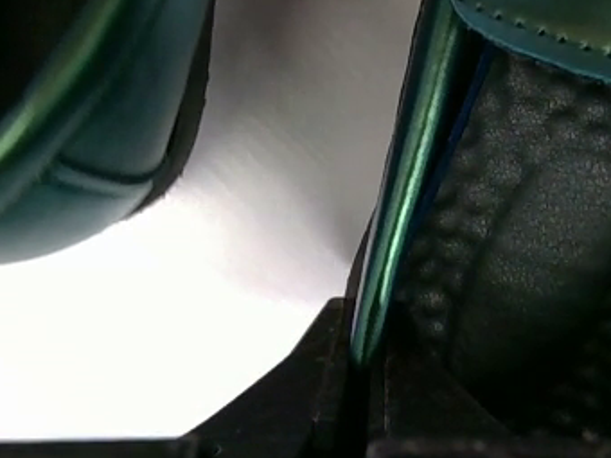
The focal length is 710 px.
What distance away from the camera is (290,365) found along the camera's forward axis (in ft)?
0.344

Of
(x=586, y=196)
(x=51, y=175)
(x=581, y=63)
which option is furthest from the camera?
(x=586, y=196)

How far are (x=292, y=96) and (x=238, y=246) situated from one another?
54mm

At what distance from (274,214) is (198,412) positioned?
0.077 meters

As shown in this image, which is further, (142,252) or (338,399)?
(142,252)

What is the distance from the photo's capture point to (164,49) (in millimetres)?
132

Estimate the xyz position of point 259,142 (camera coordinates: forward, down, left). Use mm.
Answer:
(238, -29, 15)

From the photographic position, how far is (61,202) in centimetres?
13.3

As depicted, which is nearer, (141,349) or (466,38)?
(466,38)

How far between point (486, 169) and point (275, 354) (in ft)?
0.416

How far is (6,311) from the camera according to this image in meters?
0.251

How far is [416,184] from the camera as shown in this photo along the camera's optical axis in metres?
0.098

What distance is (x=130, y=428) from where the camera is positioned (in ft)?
0.851

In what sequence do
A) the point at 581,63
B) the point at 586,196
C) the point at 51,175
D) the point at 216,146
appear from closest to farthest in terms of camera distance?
the point at 581,63
the point at 51,175
the point at 586,196
the point at 216,146

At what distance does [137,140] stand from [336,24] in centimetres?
10.9

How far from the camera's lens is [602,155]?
0.145 m

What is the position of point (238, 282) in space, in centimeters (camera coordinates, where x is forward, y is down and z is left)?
(24.8, 1.9, 2.3)

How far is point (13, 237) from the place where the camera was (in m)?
0.131

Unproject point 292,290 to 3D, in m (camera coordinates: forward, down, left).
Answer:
(0.248, 0.021, 0.004)

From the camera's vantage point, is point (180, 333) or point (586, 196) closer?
point (586, 196)

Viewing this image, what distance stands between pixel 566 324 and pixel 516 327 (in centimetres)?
1.1

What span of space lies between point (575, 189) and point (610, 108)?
1.9 cm

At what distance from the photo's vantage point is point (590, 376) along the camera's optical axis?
149mm
